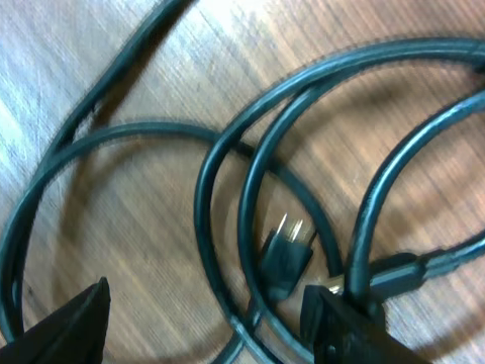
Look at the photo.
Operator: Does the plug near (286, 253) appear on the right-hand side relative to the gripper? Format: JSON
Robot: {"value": true}
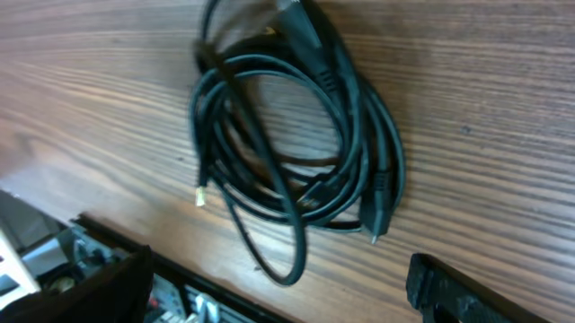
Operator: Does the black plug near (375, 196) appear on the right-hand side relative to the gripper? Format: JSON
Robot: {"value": true}
